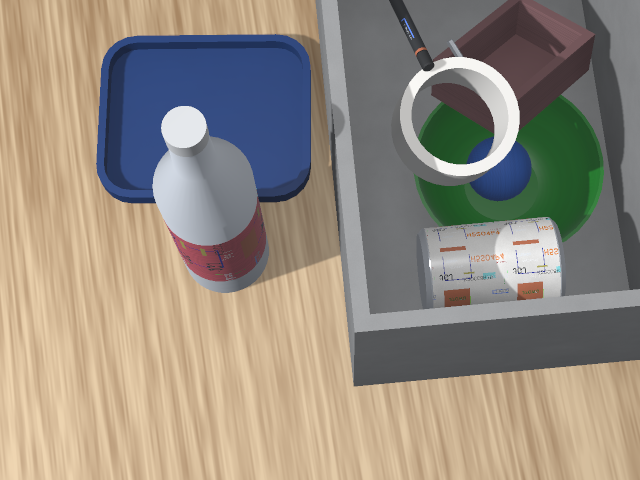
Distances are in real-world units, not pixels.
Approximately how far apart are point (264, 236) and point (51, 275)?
0.203m

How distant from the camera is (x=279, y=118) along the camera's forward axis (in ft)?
3.777

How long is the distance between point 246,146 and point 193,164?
0.946 ft

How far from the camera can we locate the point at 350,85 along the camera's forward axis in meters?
1.159

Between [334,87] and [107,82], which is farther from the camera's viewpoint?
[107,82]

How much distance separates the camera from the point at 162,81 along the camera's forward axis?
3.819 ft

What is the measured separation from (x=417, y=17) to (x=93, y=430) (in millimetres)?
479

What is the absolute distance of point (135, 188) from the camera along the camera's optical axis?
1.135m

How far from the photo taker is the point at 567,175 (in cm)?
111.1

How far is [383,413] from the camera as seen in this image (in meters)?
1.076

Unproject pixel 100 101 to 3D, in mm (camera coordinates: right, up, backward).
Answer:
(-200, 126, -1144)

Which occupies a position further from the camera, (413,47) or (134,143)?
(134,143)

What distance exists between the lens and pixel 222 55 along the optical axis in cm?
117.0

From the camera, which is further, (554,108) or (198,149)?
(554,108)

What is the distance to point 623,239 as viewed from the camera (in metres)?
1.103

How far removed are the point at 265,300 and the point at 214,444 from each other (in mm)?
133

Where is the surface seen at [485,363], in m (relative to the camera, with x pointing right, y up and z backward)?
(0.136, -0.102, -1.033)
